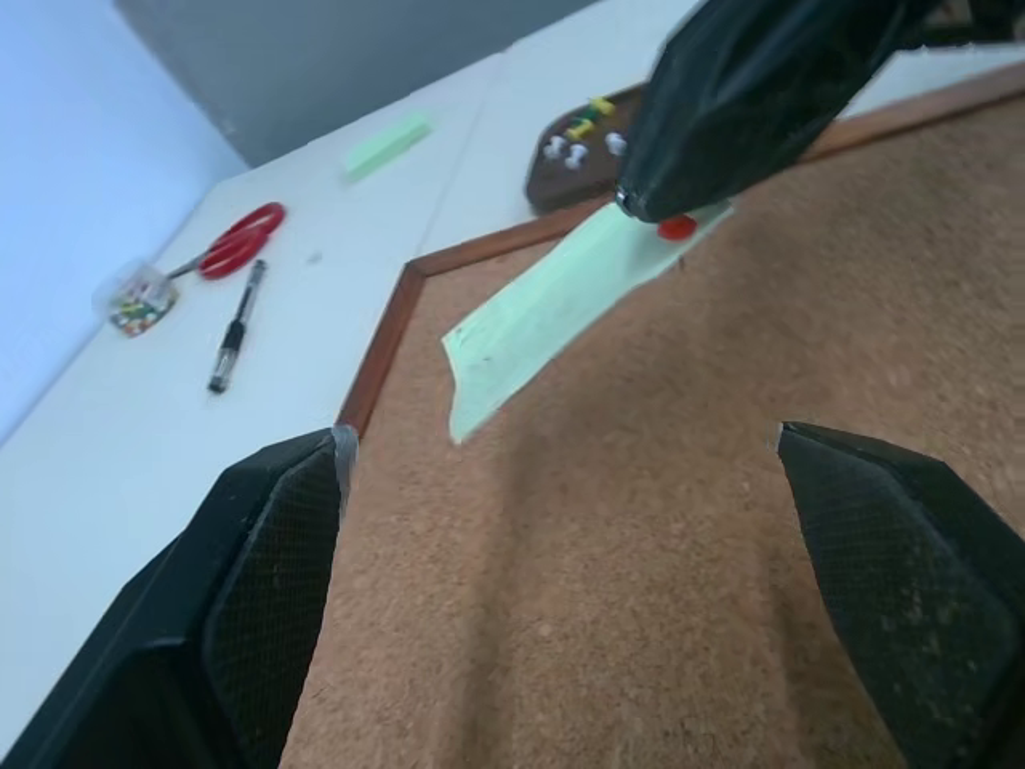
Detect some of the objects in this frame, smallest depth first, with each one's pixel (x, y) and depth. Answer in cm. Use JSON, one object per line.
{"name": "green sticky note pad", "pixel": [505, 342], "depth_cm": 15.8}
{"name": "cork board", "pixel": [615, 571], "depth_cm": 16.6}
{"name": "white push pin", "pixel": [615, 143], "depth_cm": 31.3}
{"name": "brown wooden tray", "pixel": [550, 186], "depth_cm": 32.5}
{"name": "black pen", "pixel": [228, 354], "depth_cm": 39.7}
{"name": "green sticky note pad", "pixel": [372, 154], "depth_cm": 52.5}
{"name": "clear plastic container", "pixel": [138, 295], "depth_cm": 54.1}
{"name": "red scissors", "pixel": [242, 241], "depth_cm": 55.0}

